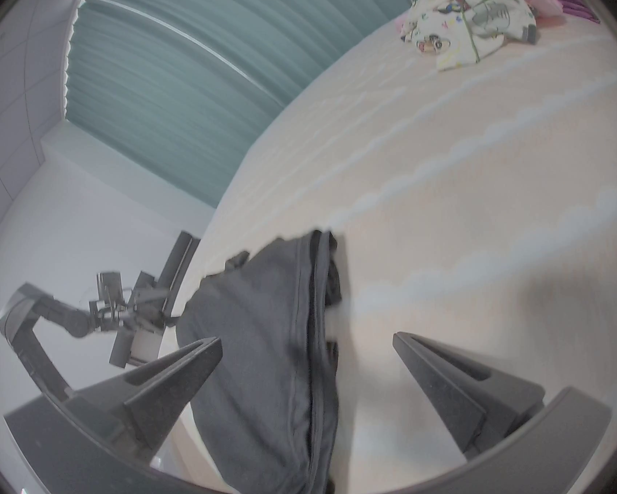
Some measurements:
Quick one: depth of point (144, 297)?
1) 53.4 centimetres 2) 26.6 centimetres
2
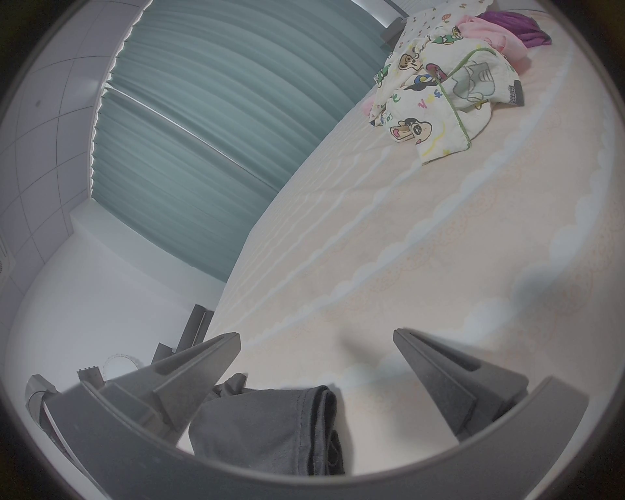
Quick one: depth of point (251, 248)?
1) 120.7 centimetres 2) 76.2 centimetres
2
